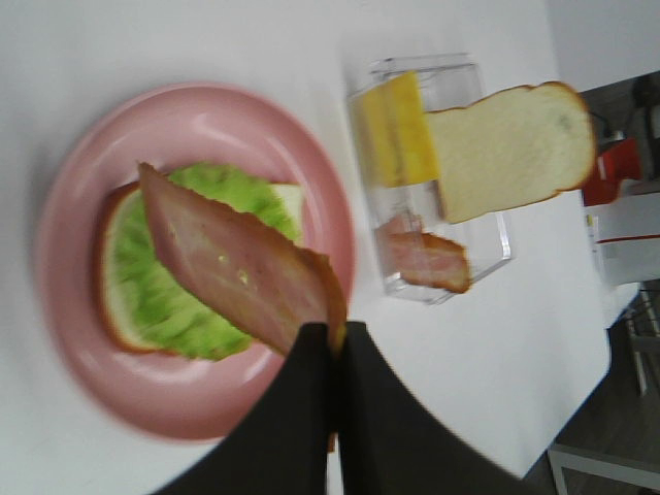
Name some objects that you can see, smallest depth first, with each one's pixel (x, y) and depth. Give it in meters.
bread slice: [140, 306], 0.274 m
pink plate: [170, 127], 0.314 m
yellow cheese slice: [400, 149], 0.391 m
bread slice: [516, 146], 0.445 m
clear plastic container: [444, 81], 0.494 m

